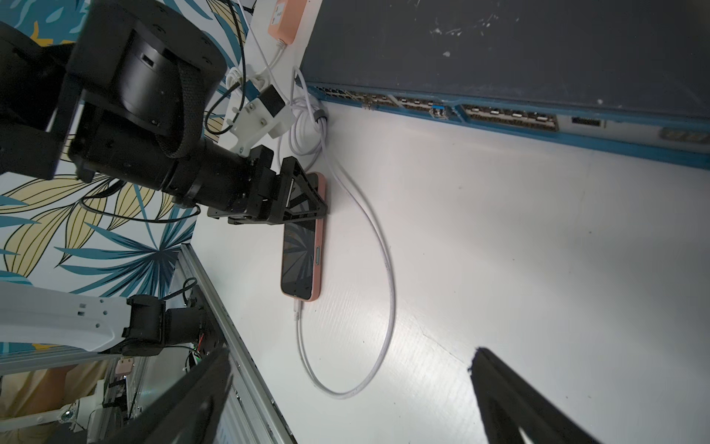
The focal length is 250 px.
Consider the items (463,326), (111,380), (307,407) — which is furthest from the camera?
(111,380)

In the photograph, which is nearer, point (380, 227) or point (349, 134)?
point (380, 227)

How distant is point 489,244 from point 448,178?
0.061 m

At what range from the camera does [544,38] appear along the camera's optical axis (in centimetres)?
14.3

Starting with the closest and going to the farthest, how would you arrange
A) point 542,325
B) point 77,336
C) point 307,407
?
point 542,325 → point 307,407 → point 77,336

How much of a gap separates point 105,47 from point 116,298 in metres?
0.397

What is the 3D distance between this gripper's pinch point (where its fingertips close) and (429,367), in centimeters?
13.8

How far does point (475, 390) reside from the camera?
94 millimetres

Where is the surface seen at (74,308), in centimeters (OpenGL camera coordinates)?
(-37.6, -11.4, -34.1)

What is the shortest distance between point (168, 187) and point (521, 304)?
0.920ft

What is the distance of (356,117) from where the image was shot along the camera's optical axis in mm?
304

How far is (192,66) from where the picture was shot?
157 millimetres

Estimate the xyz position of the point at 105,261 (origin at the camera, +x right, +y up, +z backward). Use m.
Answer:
(-0.613, -0.099, -0.625)

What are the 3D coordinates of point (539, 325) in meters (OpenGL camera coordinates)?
(0.122, -0.063, -0.159)

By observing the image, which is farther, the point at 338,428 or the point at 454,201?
the point at 338,428

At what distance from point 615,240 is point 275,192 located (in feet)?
0.831

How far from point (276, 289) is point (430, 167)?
0.875ft

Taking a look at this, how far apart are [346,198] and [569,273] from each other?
0.206 m

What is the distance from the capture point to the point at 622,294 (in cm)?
13.7

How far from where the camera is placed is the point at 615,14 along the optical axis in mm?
123

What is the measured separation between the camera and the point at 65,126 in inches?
5.90

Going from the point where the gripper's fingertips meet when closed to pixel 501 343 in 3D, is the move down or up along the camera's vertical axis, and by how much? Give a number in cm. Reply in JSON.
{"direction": "down", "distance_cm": 2.9}

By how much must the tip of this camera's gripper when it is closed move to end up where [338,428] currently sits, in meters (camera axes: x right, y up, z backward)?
(-0.011, -0.147, -0.156)

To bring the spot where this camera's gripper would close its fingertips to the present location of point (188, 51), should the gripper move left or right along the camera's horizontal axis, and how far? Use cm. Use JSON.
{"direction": "left", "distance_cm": 10.2}

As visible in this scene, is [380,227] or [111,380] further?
[111,380]

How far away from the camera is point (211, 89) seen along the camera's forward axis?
17.2cm

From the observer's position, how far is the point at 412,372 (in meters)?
0.209
